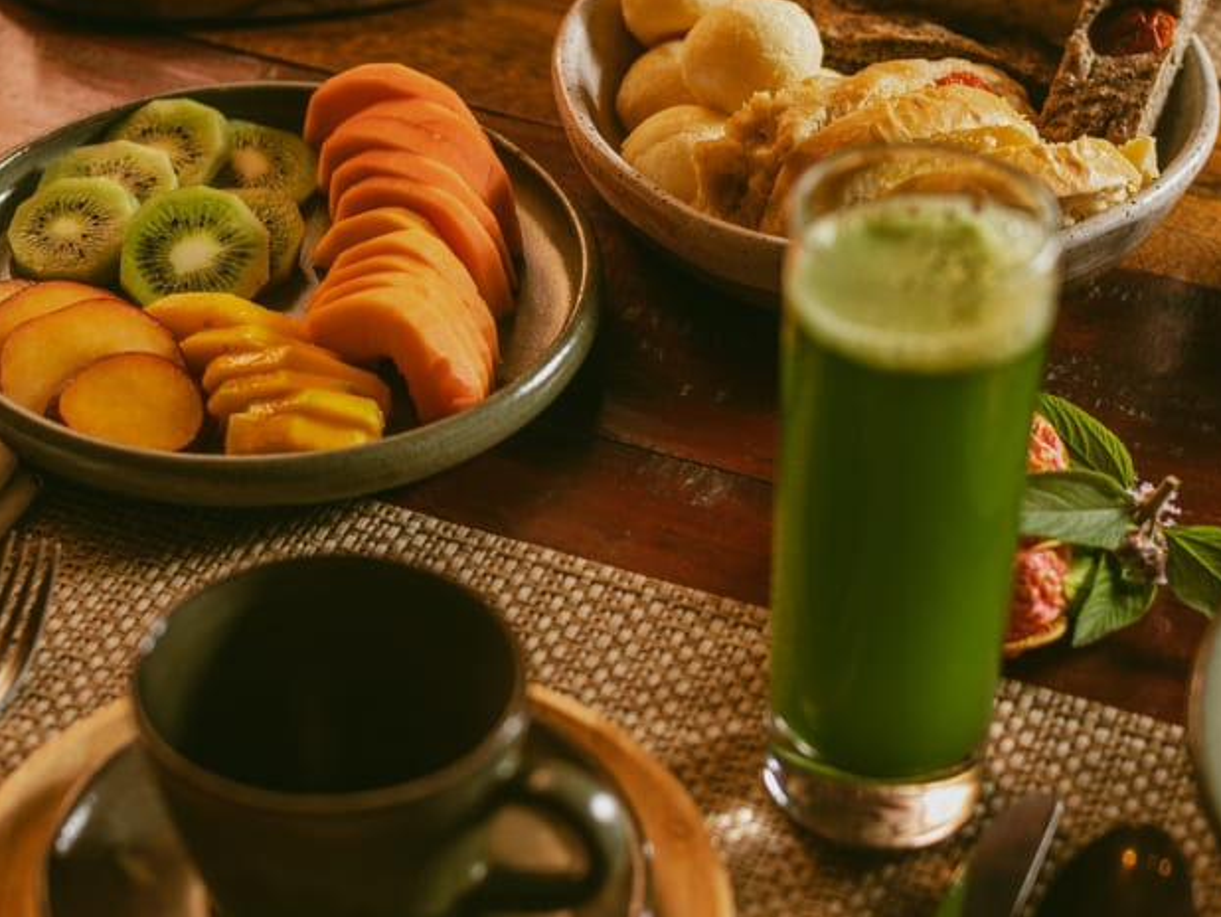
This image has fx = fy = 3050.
(1) Which is more close to camera, the white ceramic bowl located at column 765, row 255 or the tall glass of green juice located at column 901, row 483?
Solution: tall glass of green juice
(2) How far should the jaws open to grab the tall glass of green juice located at column 901, row 483 in millimeters?
Solution: 57
(3) Which is nearer in depth, the fruit plate located at column 297, row 475 or the ceramic bowl of bread located at column 892, row 48?
Solution: fruit plate
(4) Can you estimate how long the tall glass of green juice located at column 901, row 483 is in millimeters?
Solution: 161
